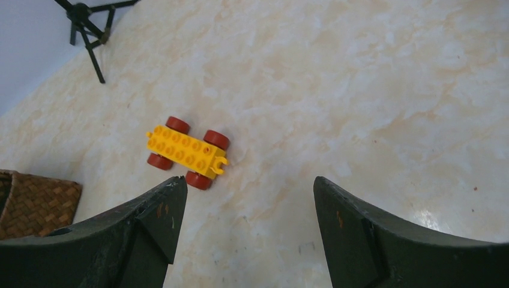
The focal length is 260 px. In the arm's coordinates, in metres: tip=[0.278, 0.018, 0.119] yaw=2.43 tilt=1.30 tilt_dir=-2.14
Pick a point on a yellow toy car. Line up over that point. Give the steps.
Yellow toy car: at (187, 153)
Where the gripper would land: (300, 209)
Gap right in the image: about -0.110 m
Gap up in the image: about 0.061 m
Image right, in the arm's axes = (cos(yaw), sin(yaw)) = (cos(2.43), sin(2.43)) = (-0.757, 0.653)
Image up, in the arm's axes = (-sin(yaw), cos(yaw)) = (-0.653, -0.757)
Move = gap right * image right + gap up * image up = -0.110 * (-0.757, 0.653) + 0.061 * (-0.653, -0.757) = (0.043, -0.118) m
Goal = tip + move = (0.278, 0.018) + (0.043, -0.118) = (0.321, -0.100) m
Distance to move = sqrt(0.043^2 + (-0.118)^2) = 0.126 m
Lined up to begin with (within 0.02 m)? 0.126 >= 0.02, so no
